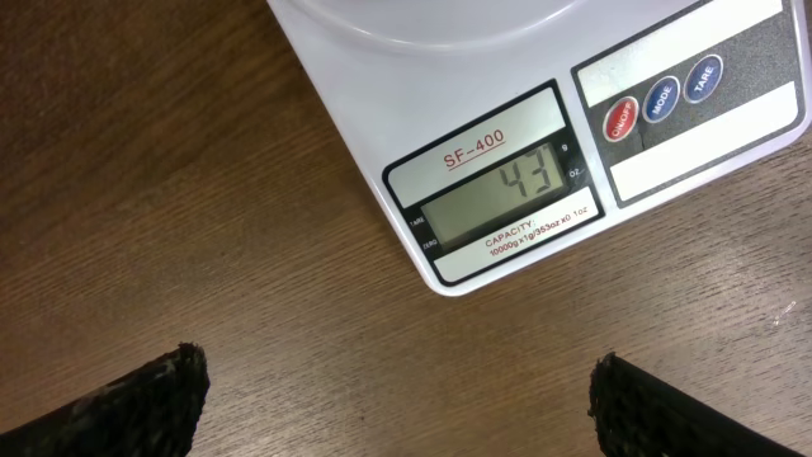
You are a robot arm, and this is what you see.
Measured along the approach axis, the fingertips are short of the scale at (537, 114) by 7.5 cm.
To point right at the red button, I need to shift 7.6 cm to the right and 4.5 cm up.
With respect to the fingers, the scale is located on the right.
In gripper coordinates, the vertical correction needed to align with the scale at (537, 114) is 4.5 cm up.
